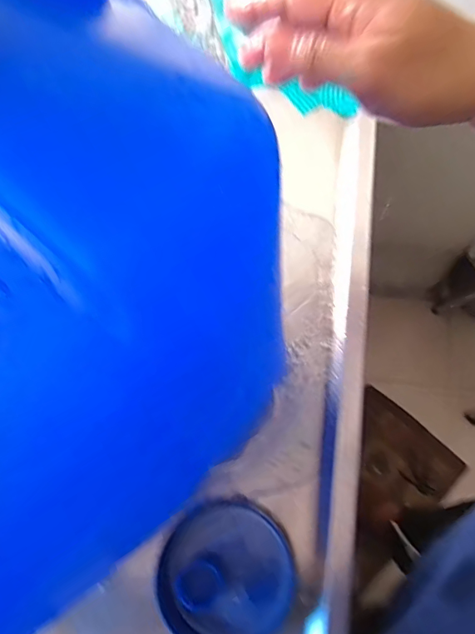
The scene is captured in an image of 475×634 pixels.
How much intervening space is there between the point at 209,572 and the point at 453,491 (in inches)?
39.92

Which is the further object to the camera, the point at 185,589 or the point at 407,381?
the point at 407,381

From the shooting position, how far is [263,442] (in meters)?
0.468

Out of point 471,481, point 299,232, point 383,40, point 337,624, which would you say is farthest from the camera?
point 471,481

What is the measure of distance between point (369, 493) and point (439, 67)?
1180 millimetres

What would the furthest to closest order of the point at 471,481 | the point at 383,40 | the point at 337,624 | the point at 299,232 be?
the point at 471,481, the point at 299,232, the point at 337,624, the point at 383,40

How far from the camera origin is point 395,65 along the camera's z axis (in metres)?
0.218

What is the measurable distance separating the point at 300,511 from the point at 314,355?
0.151 m

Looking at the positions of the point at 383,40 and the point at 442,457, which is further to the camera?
the point at 442,457

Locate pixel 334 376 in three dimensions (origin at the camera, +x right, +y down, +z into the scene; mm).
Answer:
(100, 61, 471)

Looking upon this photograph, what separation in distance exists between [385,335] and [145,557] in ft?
3.416

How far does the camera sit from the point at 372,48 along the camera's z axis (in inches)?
8.67

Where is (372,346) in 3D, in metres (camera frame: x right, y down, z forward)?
(0.388, 0.085, 1.323)

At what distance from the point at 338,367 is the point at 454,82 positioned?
302mm

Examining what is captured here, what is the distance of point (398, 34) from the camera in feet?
0.706

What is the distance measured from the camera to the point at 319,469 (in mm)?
451

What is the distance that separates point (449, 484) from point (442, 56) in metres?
1.261

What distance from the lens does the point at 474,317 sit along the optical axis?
1.291m

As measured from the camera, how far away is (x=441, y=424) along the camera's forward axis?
1.279 metres

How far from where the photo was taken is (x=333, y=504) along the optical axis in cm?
43.8

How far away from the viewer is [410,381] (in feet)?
4.295

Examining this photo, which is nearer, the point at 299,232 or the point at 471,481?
the point at 299,232

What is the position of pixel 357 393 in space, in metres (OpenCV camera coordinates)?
(0.120, 0.077, 0.461)
